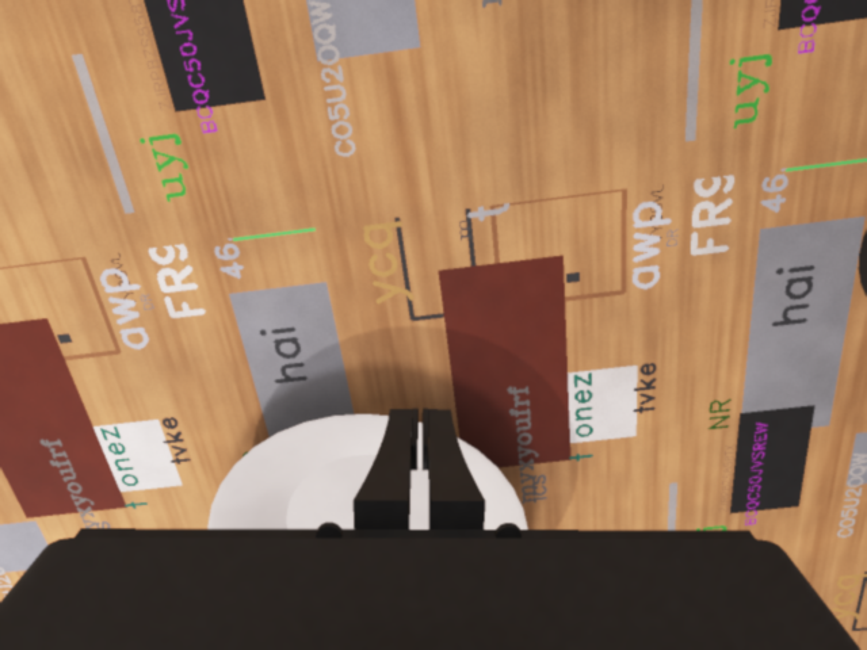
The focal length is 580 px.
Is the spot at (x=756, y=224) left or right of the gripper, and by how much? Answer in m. Right by 0.155 m.
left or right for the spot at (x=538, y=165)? Right.
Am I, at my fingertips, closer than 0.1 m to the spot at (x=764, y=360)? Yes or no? No.
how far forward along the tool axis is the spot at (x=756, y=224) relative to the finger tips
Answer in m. 0.119 m.
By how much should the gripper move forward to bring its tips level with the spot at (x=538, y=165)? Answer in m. 0.119 m.
